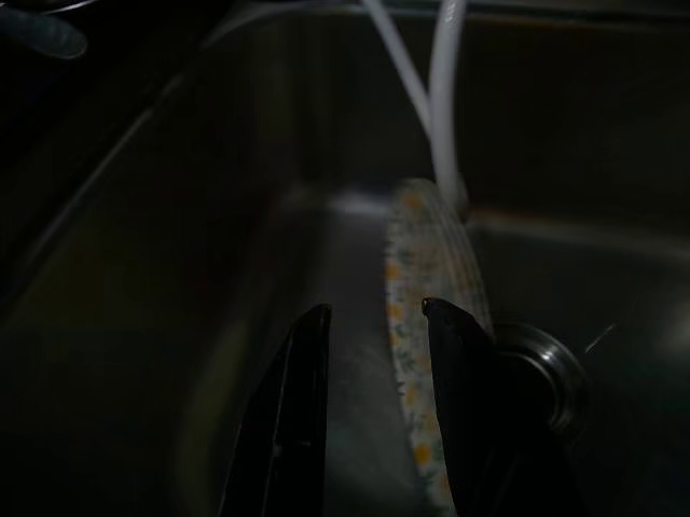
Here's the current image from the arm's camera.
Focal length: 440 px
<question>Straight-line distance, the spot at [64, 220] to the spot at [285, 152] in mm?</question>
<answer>approx. 204 millimeters</answer>
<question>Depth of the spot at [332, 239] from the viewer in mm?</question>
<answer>approx. 400 millimeters</answer>
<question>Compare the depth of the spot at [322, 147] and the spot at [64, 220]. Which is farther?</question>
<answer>the spot at [322, 147]</answer>
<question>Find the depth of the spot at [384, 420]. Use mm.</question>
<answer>approx. 312 millimeters</answer>
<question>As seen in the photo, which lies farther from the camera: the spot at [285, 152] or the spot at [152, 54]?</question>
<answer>the spot at [285, 152]</answer>
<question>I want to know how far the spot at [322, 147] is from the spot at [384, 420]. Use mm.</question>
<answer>approx. 230 millimeters</answer>
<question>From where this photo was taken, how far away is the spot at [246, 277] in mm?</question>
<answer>approx. 367 millimeters</answer>
